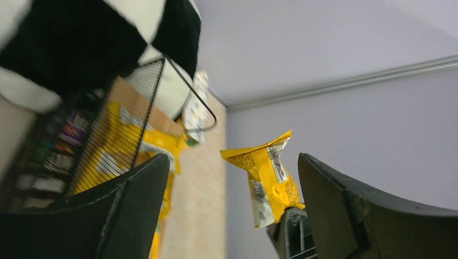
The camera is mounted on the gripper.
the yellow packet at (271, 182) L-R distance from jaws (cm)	3 right
